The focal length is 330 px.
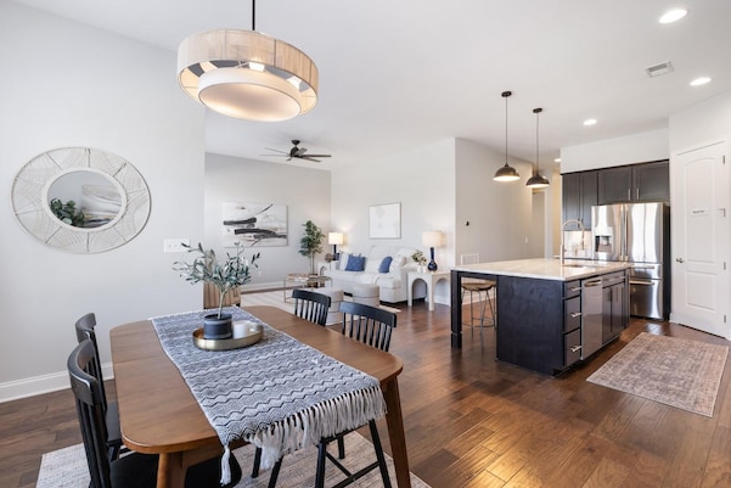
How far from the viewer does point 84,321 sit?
1602 mm

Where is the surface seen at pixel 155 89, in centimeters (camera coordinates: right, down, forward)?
(-196, -144, 307)

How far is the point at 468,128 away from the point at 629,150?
9.07 feet

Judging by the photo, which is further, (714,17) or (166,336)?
(714,17)

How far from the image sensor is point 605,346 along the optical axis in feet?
12.2

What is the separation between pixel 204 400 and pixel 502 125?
18.2ft

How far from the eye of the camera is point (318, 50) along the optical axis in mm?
3130

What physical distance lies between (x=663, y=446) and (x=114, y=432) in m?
2.96

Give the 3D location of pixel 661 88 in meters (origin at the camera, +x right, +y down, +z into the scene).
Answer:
(3.45, -1.82, 3.88)

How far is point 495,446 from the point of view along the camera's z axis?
6.69 feet

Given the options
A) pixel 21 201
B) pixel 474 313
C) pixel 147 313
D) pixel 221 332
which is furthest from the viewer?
pixel 474 313

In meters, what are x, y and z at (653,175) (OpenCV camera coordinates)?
(4.52, -1.07, 5.22)

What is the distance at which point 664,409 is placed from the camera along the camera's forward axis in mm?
2448

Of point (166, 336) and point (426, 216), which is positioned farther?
point (426, 216)

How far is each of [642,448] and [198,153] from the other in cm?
415

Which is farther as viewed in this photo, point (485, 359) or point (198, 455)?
point (485, 359)

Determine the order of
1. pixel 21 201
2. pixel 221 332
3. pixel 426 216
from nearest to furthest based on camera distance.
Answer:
pixel 221 332 → pixel 21 201 → pixel 426 216

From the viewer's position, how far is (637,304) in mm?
5150

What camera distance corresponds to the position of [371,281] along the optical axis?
6245 mm

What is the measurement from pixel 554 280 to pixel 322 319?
6.86 feet

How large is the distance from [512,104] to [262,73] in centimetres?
393

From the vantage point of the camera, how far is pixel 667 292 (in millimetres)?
4974

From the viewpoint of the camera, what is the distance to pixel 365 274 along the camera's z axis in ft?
21.4
